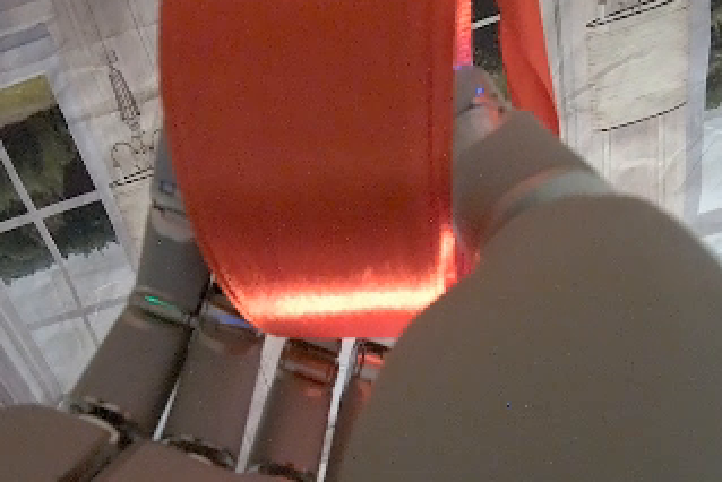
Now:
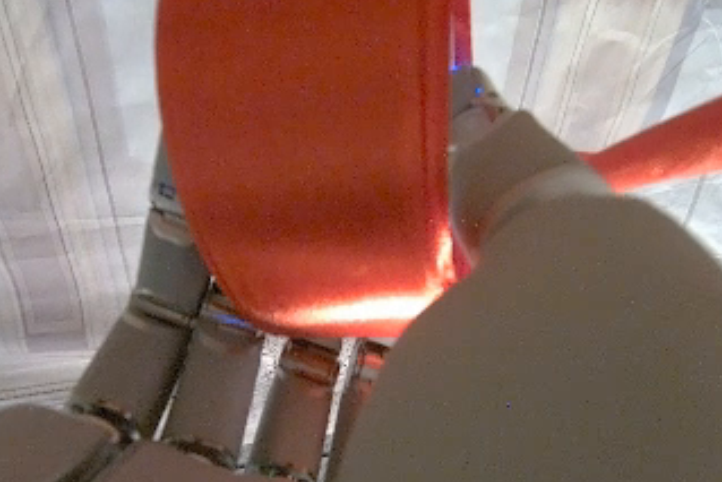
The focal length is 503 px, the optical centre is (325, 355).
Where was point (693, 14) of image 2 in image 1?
[695, 128]
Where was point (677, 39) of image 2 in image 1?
[688, 147]
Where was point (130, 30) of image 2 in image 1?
hidden
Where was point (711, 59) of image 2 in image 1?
out of view
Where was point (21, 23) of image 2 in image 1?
hidden
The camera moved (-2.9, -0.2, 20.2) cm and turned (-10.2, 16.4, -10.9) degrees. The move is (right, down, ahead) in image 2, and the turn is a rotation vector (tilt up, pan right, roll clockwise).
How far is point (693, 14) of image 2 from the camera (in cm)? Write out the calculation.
In image 1: (695, 128)
Lens distortion: small, but non-square pixels can throw off triangulation
Depth by eye ≈ 47.1 cm
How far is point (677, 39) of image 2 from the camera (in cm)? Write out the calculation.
In image 1: (688, 147)
Lens distortion: small, but non-square pixels can throw off triangulation
Depth by eye ≈ 48.2 cm
